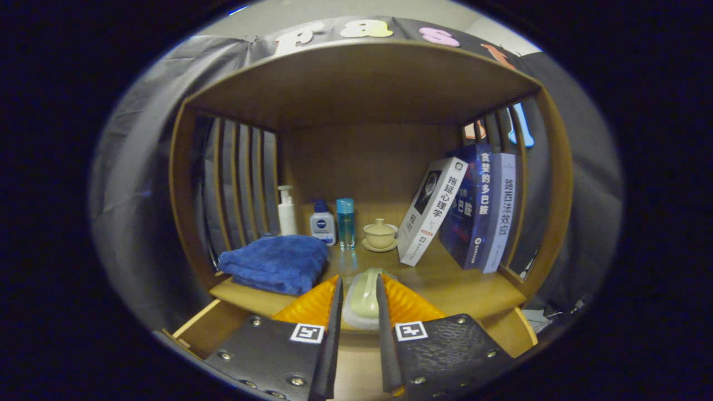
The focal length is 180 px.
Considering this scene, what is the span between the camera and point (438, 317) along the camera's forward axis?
2.98 inches

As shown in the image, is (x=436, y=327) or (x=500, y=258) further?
(x=500, y=258)

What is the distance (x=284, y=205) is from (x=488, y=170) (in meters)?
0.454

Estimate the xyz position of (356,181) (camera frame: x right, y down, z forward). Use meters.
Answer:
(-0.012, -0.082, 0.492)

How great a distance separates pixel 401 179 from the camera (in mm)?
480

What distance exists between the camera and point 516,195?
0.742ft

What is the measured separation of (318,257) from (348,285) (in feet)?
0.262

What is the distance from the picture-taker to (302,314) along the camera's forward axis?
0.271 ft

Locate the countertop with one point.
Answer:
(445, 278)

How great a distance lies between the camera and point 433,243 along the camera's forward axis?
45.8cm

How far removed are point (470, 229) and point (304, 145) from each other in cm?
47.9

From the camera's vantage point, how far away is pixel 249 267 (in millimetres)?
239

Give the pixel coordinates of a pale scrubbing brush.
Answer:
(365,296)

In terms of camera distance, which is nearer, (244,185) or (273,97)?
(273,97)

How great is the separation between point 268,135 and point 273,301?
46.2 centimetres

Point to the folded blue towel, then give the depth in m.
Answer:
(276, 262), 0.252 m

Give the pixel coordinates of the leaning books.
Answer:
[462, 214]

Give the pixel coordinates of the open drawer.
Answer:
(206,328)

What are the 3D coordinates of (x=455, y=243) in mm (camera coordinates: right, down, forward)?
(208, 90, 356)

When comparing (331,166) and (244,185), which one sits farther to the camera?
(331,166)

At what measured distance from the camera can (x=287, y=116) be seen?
34.4cm

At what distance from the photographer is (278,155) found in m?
0.473
